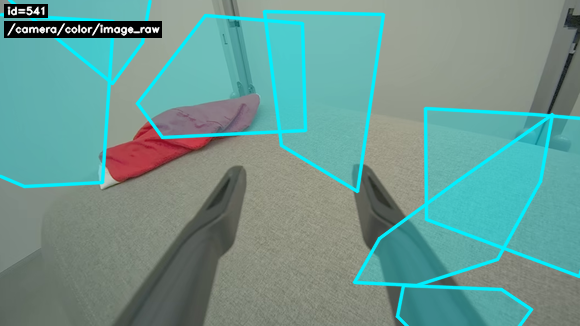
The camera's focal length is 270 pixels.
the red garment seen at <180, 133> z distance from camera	17 inches
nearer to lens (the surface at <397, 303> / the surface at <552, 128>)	the surface at <397, 303>
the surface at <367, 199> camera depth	4 inches
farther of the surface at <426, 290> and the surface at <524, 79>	the surface at <524, 79>
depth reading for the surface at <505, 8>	22 inches
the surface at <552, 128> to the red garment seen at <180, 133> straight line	32 inches
